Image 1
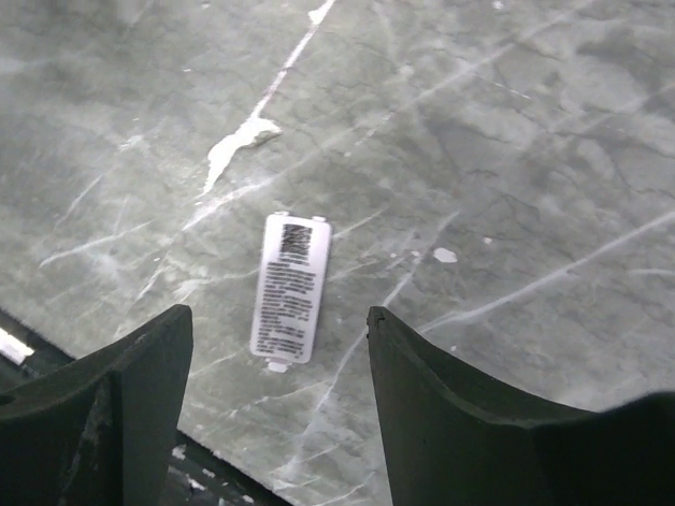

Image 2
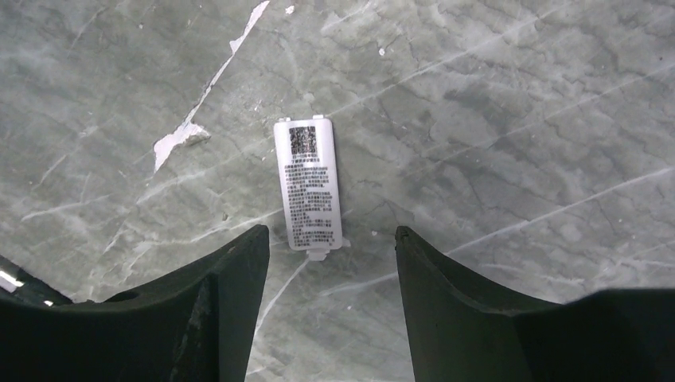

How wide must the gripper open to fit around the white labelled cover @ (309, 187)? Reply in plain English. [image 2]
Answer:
The real width of the white labelled cover @ (309, 187) is roughly 2.5 centimeters.
